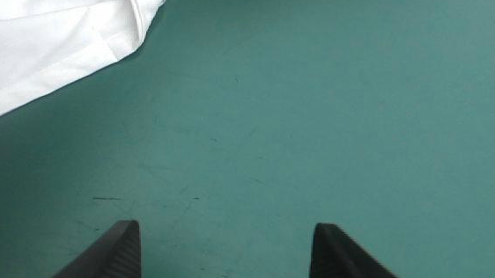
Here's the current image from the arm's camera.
side-to-side offset of the white cloth @ (35, 18) from fingertips
(in centimetres) Digits only. Count right as positive.
Answer:
-17
In the direction the gripper is pointing, how far off is the white cloth @ (35, 18) (centimetres)? Digits only.
Answer:
29
